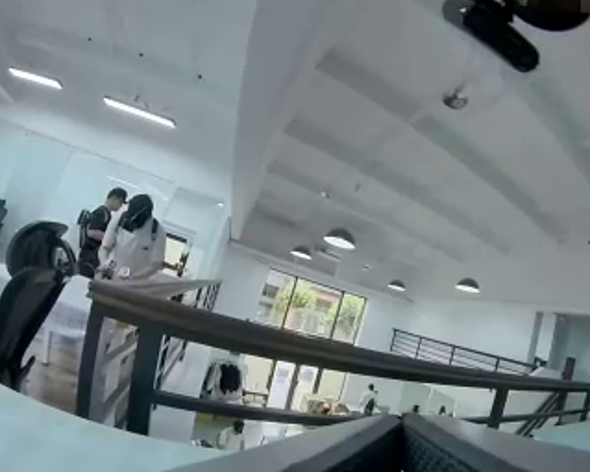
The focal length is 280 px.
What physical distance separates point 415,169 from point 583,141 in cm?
267.3

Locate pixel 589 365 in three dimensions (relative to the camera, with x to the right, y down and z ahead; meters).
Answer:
(6.083, 2.663, 3.233)

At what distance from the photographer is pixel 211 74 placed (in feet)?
13.87

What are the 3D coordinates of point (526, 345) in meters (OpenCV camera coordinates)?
(4.961, 2.349, 4.319)

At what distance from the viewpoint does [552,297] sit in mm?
3919

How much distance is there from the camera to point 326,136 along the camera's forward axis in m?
4.71

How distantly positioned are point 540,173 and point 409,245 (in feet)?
13.35

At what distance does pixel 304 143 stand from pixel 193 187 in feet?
7.29

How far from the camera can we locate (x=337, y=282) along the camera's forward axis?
6797 mm

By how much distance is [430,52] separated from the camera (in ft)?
8.04

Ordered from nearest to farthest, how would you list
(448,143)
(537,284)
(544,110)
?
(544,110) < (448,143) < (537,284)

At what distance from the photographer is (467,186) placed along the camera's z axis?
4166mm

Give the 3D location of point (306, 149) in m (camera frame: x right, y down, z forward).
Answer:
(0.154, -1.552, 5.098)

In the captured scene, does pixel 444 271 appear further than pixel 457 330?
Yes

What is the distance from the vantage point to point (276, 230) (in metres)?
7.48

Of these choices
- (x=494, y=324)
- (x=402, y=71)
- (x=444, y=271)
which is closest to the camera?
(x=402, y=71)

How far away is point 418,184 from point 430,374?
4.63m

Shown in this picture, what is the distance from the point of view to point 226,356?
24.506ft

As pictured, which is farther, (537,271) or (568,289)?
(537,271)

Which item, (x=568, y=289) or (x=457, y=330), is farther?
(x=457, y=330)

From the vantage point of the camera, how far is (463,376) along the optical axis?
34.56 inches

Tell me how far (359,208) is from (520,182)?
11.663 ft

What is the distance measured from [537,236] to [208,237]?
6.75 m
